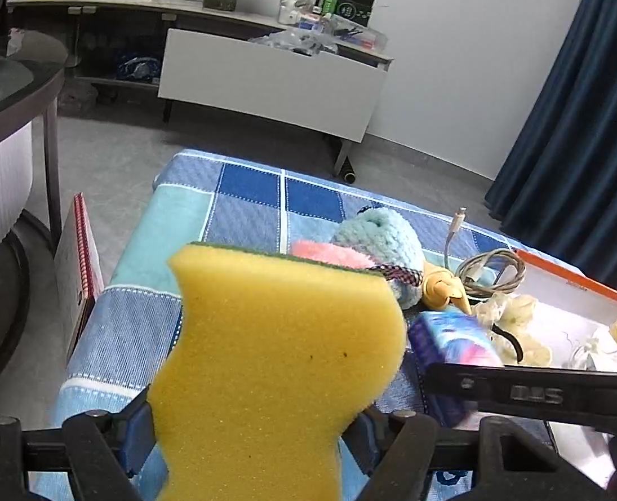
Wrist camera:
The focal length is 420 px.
Query: Estimate the distance from the camera to the spot at (196, 480).
A) 11 centimetres B) 7 centimetres
Result: A
Query: Give me the direct distance from the spot at (196, 480) to the spot at (395, 22).
A) 95 centimetres B) 60 centimetres C) 150 centimetres
Result: C
Query: What's the depth to the spot at (256, 106)?
A) 64 centimetres B) 106 centimetres
Result: B
Query: As seen in the photo, which lies farther from the camera: the spot at (99, 282) or the spot at (395, 22)?
A) the spot at (99, 282) B) the spot at (395, 22)
Result: B
Query: What is the distance between the camera and the spot at (355, 28)?
A) 116 centimetres B) 383 centimetres C) 210 centimetres
Result: A
Query: closer to camera: the spot at (124, 31) or the spot at (46, 288)?
A) the spot at (124, 31) B) the spot at (46, 288)
Result: B
